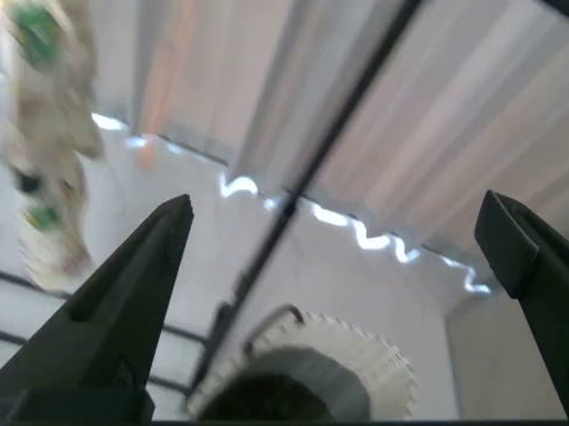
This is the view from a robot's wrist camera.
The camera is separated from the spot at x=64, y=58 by 0.44 m.
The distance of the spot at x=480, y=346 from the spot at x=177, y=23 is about 1.43 m.
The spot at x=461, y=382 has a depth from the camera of 1.30 m.
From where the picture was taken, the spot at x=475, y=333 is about 1.34 m away.
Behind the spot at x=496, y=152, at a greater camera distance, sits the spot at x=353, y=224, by 0.40 m.
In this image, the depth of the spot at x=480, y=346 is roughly 1.29 m.
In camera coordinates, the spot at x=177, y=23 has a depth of 1.13 m.
